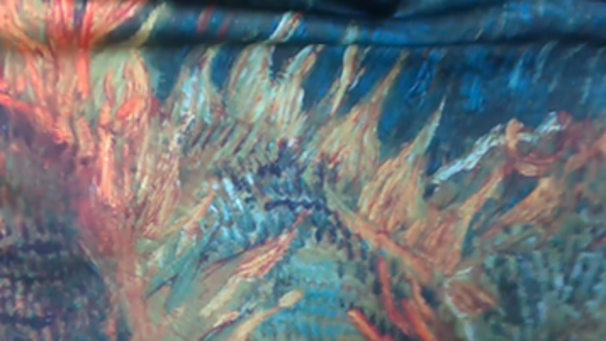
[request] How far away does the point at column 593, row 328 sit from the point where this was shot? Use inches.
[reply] ~21.8 in
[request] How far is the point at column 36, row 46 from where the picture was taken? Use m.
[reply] ~0.409 m
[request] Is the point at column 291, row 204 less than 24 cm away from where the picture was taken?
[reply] no
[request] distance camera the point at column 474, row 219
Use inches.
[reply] ~20.4 in
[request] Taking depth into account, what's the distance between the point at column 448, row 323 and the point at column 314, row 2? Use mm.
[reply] ~229 mm
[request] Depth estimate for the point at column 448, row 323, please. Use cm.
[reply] ~51.8 cm
